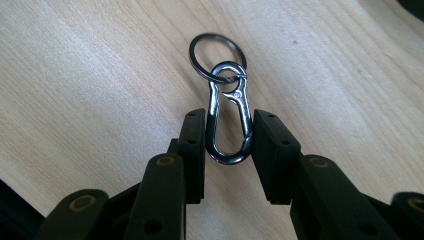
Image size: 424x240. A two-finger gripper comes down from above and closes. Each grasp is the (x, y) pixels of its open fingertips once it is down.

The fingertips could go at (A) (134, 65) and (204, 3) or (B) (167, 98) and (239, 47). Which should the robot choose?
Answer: B

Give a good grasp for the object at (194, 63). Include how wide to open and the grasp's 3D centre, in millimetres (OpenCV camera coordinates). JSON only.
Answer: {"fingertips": [[179, 84], [218, 51]], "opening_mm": 27, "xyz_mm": [-6, -28, 115]}

